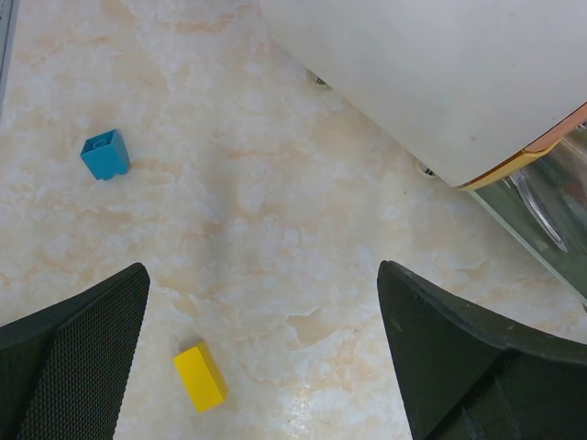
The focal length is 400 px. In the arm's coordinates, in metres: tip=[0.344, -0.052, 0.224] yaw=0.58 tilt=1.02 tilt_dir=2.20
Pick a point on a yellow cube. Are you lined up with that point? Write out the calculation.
Yellow cube: at (197, 370)
Spot straight below the gripper: (283, 277)
Error right in the image ≈ -0.070 m
Error up in the image ≈ -0.077 m
Image right, in the arm's axes = (cos(yaw), sin(yaw)) = (cos(0.58), sin(0.58)) = (0.836, 0.548)
Image up, in the arm's axes = (-sin(yaw), cos(yaw)) = (-0.548, 0.836)
Move = error right × image right + error up × image up = -0.070 × (0.836, 0.548) + (-0.077) × (-0.548, 0.836) = (-0.016, -0.103) m
Target = tip + move = (0.344, -0.052) + (-0.016, -0.103) = (0.328, -0.155) m
Length of the move = √((-0.016)² + (-0.103)²) = 0.104 m
Lined up (within 0.02 m)? 0.104 ≥ 0.02, so no
